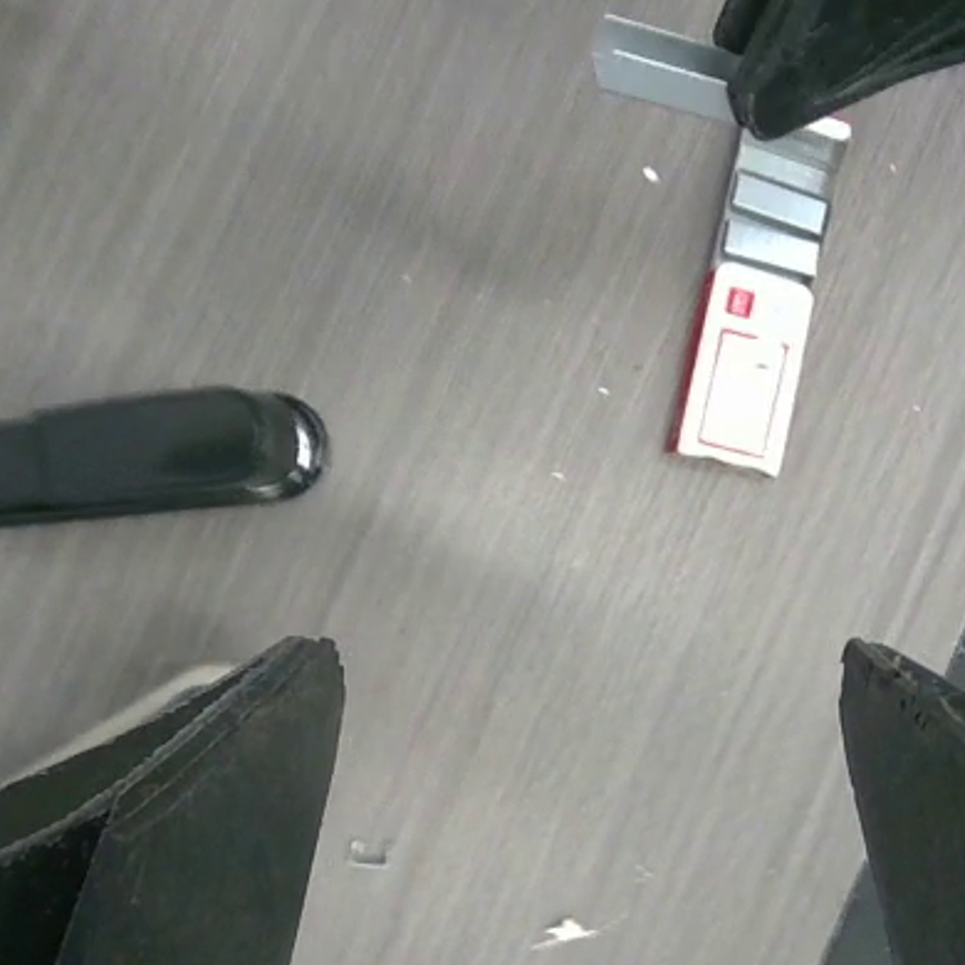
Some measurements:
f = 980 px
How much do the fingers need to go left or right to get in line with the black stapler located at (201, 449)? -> Estimate: 4.1 in to the left.
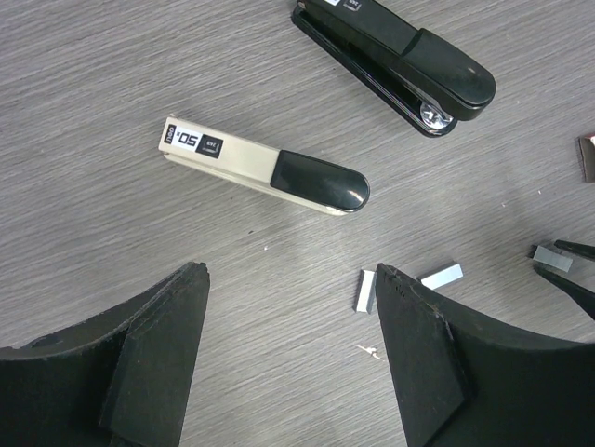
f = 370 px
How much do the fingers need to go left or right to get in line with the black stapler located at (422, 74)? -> Estimate: 3.3 in to the right.
